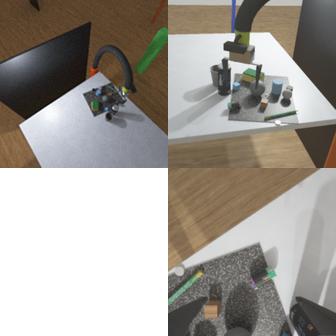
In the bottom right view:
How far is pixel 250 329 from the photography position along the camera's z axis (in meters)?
0.254

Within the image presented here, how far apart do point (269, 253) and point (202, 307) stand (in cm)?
18.3

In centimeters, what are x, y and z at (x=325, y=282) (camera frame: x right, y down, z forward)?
(15.5, 6.4, 25.5)

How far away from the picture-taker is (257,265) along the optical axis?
25.7cm

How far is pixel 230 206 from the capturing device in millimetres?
1012

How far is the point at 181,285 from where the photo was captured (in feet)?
0.856

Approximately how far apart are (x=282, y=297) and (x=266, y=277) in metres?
0.066

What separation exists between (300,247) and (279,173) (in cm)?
99.6

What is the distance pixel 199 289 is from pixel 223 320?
0.084m

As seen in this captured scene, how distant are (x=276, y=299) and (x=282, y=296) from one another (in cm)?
1.4

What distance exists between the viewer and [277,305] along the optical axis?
0.254 metres

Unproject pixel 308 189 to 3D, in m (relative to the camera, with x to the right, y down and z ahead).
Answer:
(0.122, -0.134, 0.261)

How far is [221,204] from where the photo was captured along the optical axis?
101.5cm

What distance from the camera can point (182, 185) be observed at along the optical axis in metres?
1.029

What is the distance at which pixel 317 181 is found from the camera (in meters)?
0.261

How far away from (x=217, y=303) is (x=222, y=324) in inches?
2.06

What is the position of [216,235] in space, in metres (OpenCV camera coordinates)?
(-0.291, -0.132, 1.009)

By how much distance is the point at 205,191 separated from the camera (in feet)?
3.351
